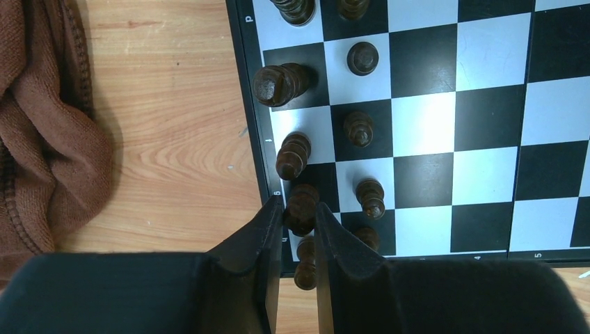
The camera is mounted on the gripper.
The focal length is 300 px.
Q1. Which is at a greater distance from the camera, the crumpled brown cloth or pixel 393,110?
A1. Probably the crumpled brown cloth.

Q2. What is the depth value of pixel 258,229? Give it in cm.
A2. That's 10.0 cm.

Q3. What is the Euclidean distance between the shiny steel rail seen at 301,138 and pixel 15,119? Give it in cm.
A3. I can't spot any shiny steel rail.

